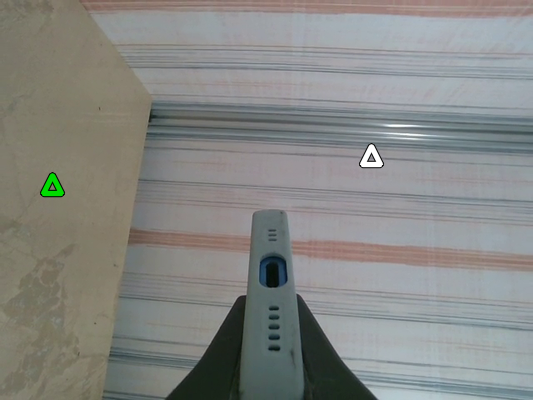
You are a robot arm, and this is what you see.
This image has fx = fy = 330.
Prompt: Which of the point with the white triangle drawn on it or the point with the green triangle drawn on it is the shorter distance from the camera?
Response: The point with the green triangle drawn on it

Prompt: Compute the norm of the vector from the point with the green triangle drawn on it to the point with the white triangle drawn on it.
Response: 0.561m

